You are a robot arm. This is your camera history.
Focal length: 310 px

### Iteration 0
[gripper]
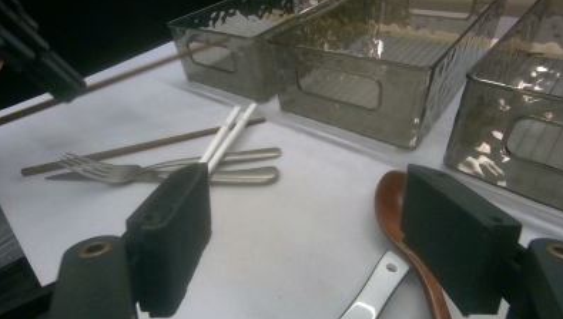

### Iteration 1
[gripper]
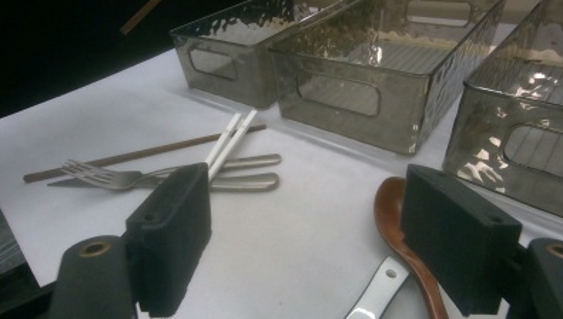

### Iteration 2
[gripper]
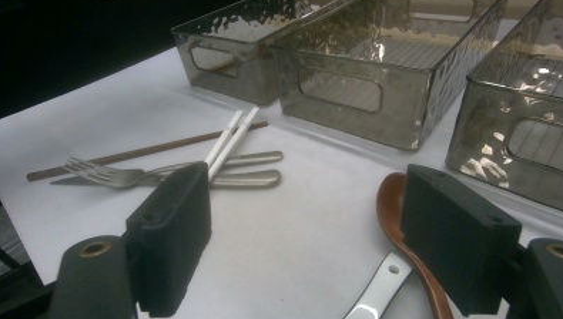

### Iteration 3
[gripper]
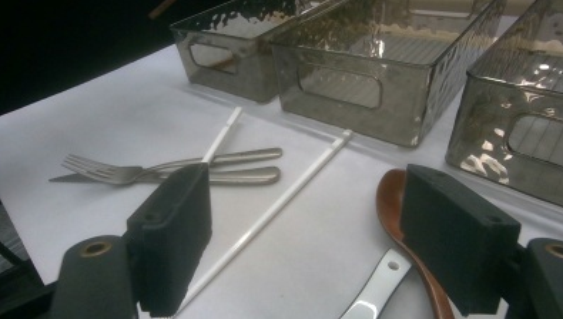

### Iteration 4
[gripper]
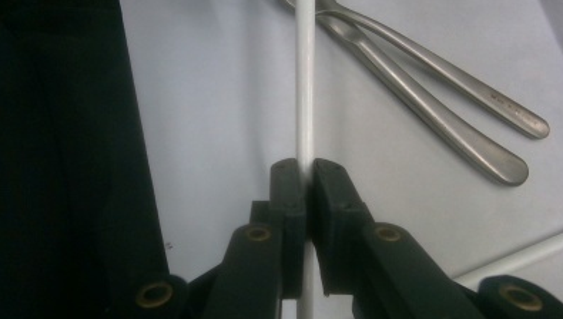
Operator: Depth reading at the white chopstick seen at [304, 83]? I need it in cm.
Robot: 9.4 cm
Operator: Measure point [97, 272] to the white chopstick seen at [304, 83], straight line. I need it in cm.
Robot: 14.1 cm
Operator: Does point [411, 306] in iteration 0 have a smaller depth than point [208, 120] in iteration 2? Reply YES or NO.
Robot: YES
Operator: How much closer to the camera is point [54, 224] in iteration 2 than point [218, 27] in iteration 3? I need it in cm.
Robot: 19.4 cm
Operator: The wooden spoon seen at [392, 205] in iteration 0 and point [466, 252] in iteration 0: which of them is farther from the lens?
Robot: the wooden spoon seen at [392, 205] in iteration 0
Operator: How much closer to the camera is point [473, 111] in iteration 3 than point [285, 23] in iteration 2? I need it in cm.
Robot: 34.8 cm
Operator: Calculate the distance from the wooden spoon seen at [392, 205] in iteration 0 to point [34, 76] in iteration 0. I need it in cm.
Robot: 31.5 cm
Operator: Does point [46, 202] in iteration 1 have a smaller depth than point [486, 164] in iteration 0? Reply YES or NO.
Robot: NO
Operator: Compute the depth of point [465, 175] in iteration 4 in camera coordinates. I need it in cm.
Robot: 15.6 cm
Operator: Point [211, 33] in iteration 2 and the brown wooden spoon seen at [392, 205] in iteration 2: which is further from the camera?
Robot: point [211, 33] in iteration 2
